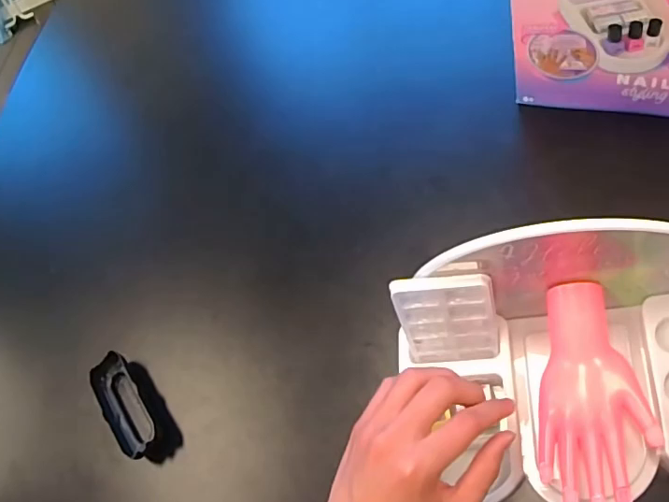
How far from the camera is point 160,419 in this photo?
55.0cm

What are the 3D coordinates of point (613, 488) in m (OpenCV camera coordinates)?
(0.179, 0.172, 0.342)

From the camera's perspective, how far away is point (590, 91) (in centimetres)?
52.2

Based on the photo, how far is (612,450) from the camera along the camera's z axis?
353 millimetres

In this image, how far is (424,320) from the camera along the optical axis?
43.0cm

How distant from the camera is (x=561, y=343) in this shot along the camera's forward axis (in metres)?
0.40

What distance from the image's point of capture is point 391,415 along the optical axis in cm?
32.8

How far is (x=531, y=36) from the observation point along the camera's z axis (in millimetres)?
489

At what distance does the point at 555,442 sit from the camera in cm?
37.0

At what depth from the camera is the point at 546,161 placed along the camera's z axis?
1.836 feet
